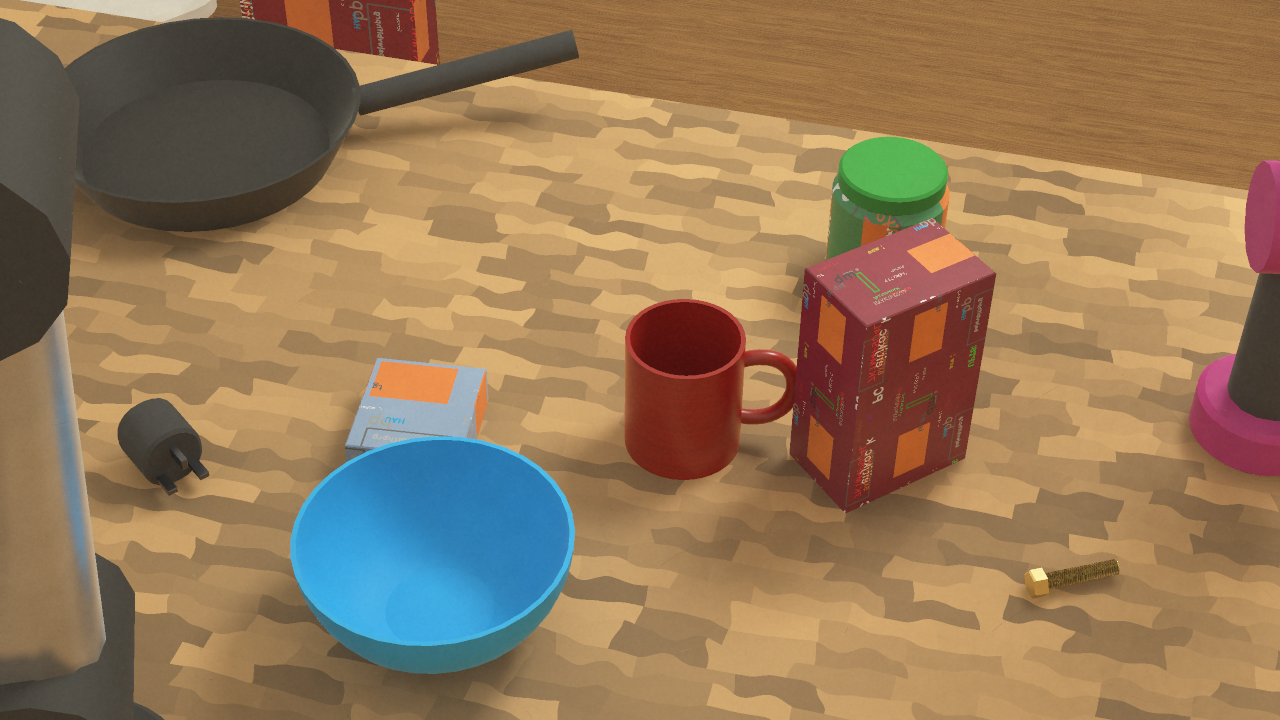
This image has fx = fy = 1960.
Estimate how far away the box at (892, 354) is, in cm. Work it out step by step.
Real size ≈ 17.0 cm
Opposite edges: (881, 496), (903, 230)
Apparent size = √((903 - 881)² + (496 - 230)²) = 267 px
Depth = focal length × real size / apparent size = 1960 × 17.0 / 267 = 124.8 cm
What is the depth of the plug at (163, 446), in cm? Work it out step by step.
Real size ≈ 4.1 cm
Opposite edges: (138, 468), (190, 425)
Apparent size = √((190 - 138)² + (468 - 425)²) = 67 px
Depth = focal length × real size / apparent size = 1960 × 4.1 / 67 = 119.9 cm
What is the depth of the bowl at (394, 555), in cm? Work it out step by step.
Real size ≈ 15.9 cm
Opposite edges: (291, 555), (572, 555)
Apparent size = 572 - 291 = 281 px
Depth = focal length × real size / apparent size = 1960 × 15.9 / 281 = 110.9 cm
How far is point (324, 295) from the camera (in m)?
1.366
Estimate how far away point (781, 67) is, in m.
2.987
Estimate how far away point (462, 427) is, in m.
1.228
